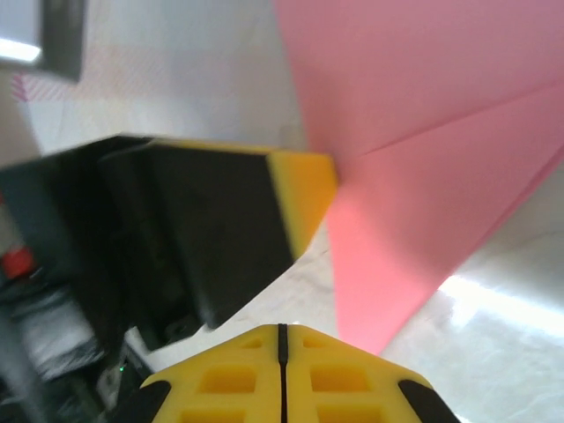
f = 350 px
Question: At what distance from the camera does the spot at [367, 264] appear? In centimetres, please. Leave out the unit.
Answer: 13.5

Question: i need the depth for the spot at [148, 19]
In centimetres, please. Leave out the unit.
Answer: 20.3

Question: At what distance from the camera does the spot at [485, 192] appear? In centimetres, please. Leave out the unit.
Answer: 9.9

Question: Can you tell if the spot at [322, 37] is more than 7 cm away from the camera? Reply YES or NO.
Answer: YES

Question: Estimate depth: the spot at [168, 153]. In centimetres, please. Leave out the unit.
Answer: 9.0

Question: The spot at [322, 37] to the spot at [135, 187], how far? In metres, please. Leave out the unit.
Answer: 0.084

